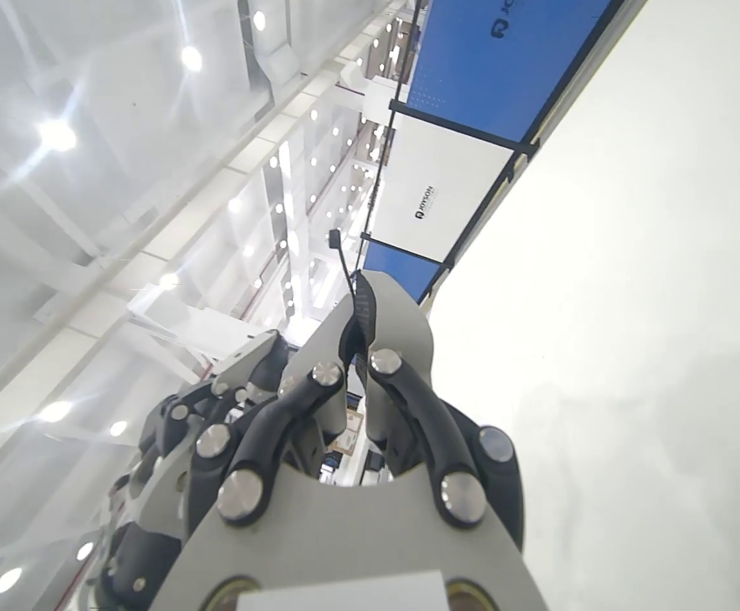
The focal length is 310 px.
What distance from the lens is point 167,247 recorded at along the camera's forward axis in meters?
5.945

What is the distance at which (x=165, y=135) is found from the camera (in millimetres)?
5841

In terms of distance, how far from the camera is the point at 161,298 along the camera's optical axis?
552.0 cm

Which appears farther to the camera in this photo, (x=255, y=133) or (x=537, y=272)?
(x=255, y=133)

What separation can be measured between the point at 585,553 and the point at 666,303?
130 mm

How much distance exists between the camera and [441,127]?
2.193 m

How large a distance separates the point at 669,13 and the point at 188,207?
7.769m

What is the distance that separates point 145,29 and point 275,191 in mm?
3957

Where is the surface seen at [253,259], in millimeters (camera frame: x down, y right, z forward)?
(-1349, -3380, 8387)

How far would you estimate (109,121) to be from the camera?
496.5cm

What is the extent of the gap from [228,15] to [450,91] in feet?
23.837

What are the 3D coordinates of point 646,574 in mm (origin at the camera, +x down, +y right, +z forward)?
(107, 110, 119)

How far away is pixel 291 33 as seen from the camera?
7185mm

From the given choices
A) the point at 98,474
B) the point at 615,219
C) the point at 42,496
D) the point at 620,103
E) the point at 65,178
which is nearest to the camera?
the point at 615,219

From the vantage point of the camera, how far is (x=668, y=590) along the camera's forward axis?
0.363ft

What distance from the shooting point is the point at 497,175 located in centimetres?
237.6

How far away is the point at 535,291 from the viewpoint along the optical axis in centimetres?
27.4

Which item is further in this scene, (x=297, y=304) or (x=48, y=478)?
(x=297, y=304)

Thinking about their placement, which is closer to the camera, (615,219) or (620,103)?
(615,219)

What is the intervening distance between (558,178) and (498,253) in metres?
0.112

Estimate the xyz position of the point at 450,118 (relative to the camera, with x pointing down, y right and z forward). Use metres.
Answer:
(-1.391, 0.602, 2.137)

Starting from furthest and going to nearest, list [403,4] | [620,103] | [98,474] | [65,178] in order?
[403,4], [98,474], [65,178], [620,103]

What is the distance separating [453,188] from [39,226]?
21.947ft
